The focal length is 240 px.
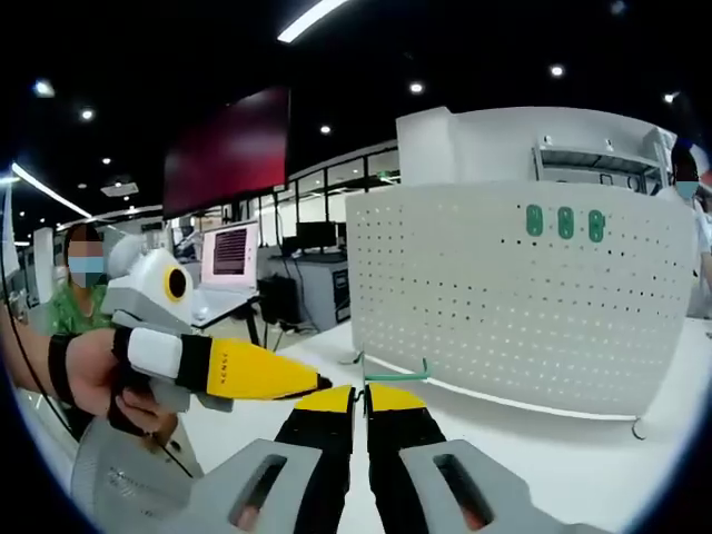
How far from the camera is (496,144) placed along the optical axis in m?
2.045

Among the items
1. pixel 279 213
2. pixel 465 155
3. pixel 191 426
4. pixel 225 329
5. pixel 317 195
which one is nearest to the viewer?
pixel 191 426

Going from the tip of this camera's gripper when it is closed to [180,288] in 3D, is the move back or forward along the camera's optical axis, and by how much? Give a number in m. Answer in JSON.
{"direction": "forward", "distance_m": 0.019}

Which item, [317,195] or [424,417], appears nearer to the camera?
[424,417]

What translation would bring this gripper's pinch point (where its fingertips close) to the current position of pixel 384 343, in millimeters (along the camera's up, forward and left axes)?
(-92, 364, -42)

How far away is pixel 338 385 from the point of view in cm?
43.6

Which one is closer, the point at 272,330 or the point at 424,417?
the point at 424,417

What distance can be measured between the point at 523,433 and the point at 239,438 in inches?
17.70

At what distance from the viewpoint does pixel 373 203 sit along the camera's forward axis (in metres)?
0.447

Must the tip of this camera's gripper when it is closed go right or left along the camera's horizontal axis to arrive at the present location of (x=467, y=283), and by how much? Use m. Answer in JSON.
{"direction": "right", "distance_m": 0.162}

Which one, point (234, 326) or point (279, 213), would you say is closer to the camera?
point (234, 326)

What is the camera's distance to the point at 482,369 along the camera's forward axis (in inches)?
13.76

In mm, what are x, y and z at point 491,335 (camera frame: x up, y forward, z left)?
(-99, 333, -215)

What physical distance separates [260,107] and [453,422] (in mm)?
898

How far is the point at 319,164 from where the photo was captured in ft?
15.030

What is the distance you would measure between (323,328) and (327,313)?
20.6cm

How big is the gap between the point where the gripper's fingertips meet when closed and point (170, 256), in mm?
174

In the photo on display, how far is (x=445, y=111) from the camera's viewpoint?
7.121ft

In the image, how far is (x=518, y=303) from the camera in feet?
0.970

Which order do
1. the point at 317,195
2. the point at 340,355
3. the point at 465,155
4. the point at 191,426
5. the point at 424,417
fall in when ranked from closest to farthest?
the point at 424,417
the point at 191,426
the point at 340,355
the point at 465,155
the point at 317,195

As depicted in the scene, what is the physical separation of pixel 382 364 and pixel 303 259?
223.3cm

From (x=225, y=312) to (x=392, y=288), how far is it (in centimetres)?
45.9

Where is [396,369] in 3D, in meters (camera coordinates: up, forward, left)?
(-0.206, 0.476, -0.080)

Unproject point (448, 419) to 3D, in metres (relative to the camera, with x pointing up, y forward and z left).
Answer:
(-0.239, 0.315, -0.147)

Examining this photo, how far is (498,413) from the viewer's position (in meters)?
0.300

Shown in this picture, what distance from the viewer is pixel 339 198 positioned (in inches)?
172.74

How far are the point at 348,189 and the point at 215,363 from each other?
4.455m
